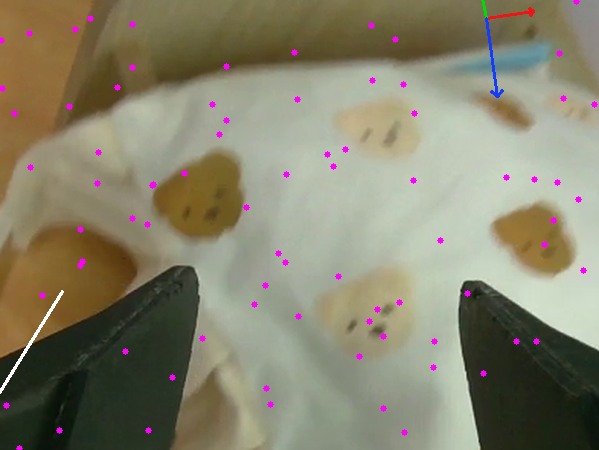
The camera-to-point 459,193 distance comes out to 9.8 inches.
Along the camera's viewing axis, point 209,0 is 10.7 inches out.
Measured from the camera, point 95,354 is 3.7 inches away.
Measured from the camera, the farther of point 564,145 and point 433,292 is point 564,145.
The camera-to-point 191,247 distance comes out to 9.6 inches.
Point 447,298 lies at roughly 9.1 inches from the camera.
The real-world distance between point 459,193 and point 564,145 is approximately 3.5 inches.
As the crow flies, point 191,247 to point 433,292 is 3.9 inches.
